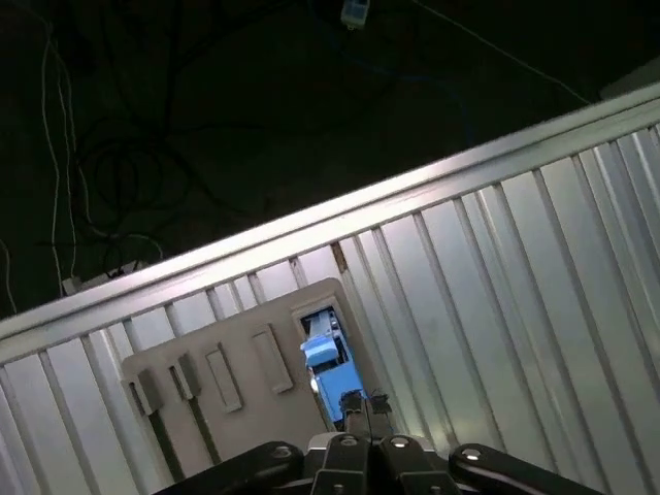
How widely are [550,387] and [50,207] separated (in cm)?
132.6

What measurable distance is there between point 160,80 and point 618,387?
1.259 meters

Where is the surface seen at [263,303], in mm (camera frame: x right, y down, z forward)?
(-58, 45, 360)

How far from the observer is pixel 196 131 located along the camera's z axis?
117.4cm

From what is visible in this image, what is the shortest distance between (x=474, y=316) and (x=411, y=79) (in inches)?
39.52

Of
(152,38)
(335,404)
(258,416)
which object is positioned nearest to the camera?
(335,404)

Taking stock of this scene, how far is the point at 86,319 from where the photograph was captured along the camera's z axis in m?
0.361

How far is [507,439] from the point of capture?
0.372m

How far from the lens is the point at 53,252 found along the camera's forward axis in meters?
1.181

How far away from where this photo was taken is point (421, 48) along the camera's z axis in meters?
1.193

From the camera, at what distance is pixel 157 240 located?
1179 mm

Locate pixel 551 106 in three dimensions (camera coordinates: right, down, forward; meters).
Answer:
(0.665, -0.438, 1.214)

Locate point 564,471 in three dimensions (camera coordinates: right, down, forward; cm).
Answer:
(21.8, 20.4, 37.4)

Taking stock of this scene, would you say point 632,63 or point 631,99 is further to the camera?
point 632,63

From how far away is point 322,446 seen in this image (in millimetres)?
114

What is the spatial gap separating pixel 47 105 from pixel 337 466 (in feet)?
4.714

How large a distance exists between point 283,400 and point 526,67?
126.2 cm

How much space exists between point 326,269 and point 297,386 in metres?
0.105

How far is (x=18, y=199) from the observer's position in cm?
118.1

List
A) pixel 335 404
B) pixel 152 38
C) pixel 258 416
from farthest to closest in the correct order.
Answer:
pixel 152 38, pixel 258 416, pixel 335 404

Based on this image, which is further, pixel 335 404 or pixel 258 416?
pixel 258 416

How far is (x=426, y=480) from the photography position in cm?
9.2
